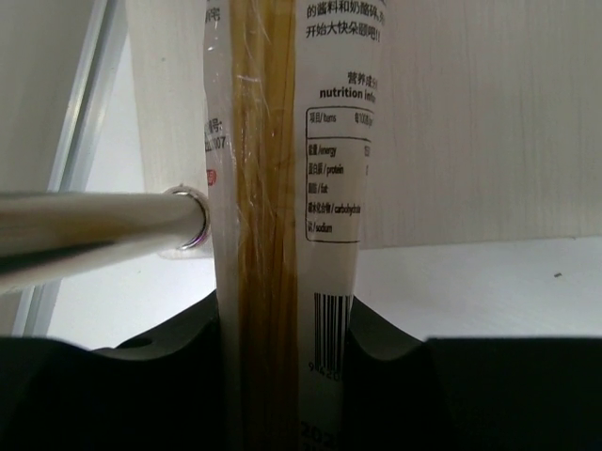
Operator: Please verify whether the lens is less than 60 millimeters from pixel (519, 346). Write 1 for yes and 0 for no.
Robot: 1
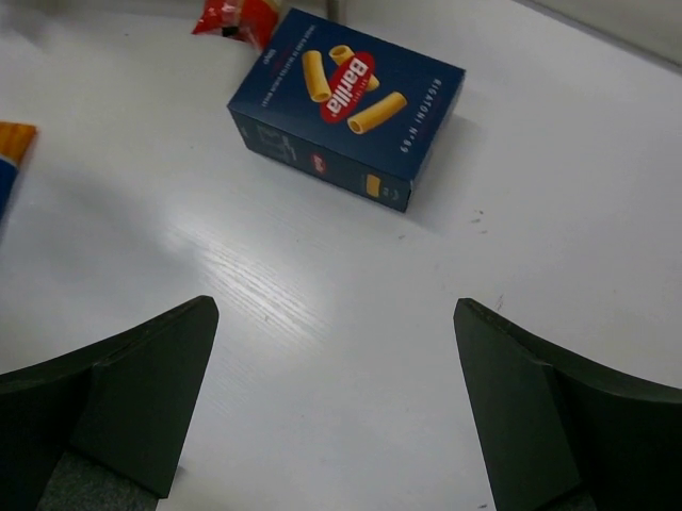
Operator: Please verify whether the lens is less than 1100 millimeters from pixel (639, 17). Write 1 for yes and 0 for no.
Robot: 1
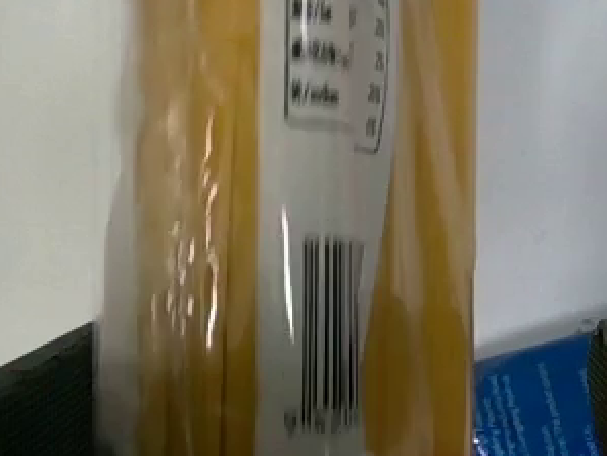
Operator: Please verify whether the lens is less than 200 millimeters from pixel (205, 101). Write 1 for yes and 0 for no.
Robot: 1
